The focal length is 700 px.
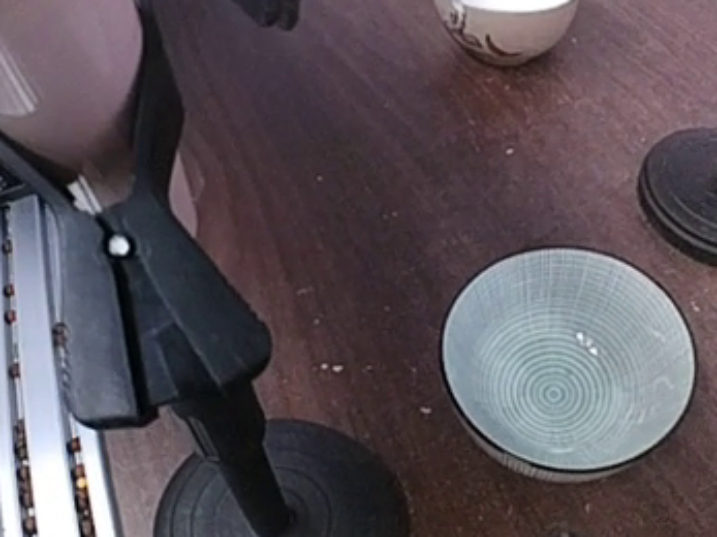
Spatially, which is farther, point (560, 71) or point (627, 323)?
point (560, 71)

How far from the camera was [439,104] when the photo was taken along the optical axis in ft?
1.60

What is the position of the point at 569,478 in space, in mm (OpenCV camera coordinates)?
(84, 82, 260)

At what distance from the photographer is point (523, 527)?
294 mm

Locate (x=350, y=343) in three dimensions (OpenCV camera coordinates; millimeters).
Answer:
(-4, 39, 364)

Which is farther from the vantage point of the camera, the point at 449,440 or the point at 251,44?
the point at 251,44

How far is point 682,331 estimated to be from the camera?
287mm

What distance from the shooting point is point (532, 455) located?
288 mm

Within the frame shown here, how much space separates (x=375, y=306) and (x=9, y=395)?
20.8 centimetres

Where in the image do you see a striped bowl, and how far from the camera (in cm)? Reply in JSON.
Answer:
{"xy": [569, 360], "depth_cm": 32.2}

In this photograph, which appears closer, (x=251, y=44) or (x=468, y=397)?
(x=468, y=397)

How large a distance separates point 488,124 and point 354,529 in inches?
11.39

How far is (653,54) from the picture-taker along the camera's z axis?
513 millimetres

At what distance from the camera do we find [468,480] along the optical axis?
0.31 m

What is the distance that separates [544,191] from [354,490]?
8.75 inches

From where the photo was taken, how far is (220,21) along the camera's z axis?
1.938 ft

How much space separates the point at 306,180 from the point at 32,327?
19.5cm

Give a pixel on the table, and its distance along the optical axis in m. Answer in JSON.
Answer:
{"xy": [406, 186], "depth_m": 0.437}

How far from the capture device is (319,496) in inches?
11.74
